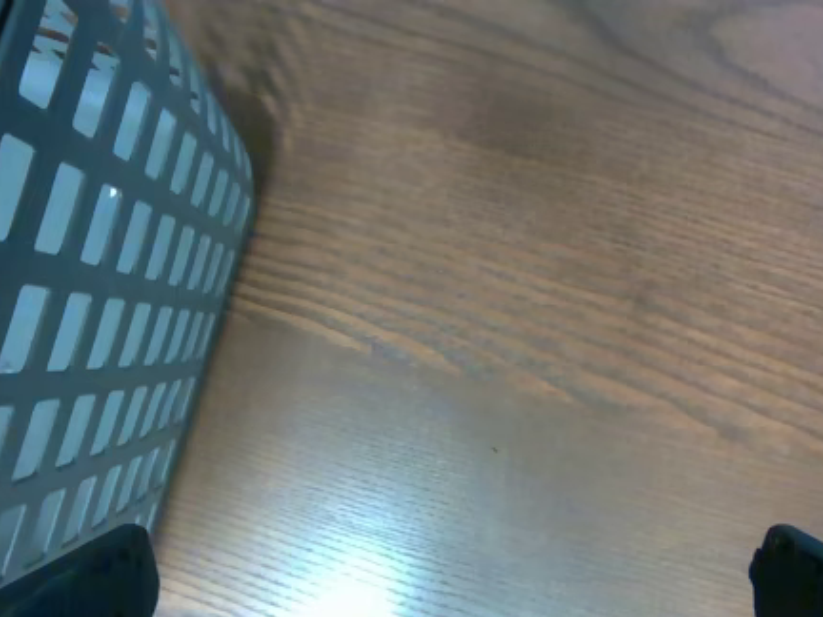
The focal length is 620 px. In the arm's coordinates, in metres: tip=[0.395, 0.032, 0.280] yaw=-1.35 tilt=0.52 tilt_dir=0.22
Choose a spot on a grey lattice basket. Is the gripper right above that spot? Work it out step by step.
Grey lattice basket: pixel (44, 178)
Spot straight below the gripper: (445, 428)
Offset right in the image ≈ -0.111 m
Offset up in the image ≈ 0.084 m
Image right, in the arm's axes = (cos(yaw), sin(yaw)) = (cos(-1.35), sin(-1.35)) = (0.219, -0.976)
Image up, in the arm's axes = (-sin(yaw), cos(yaw)) = (0.976, 0.219)
Move = offset right * image right + offset up * image up = -0.111 * (0.219, -0.976) + 0.084 * (0.976, 0.219) = (0.058, 0.127) m
New position = tip + move = (0.395, 0.032) + (0.058, 0.127) = (0.453, 0.159) m
Length of the move = sqrt(0.058^2 + 0.127^2) = 0.140 m
Lined up (within 0.02 m)? 0.140 >= 0.02, so no
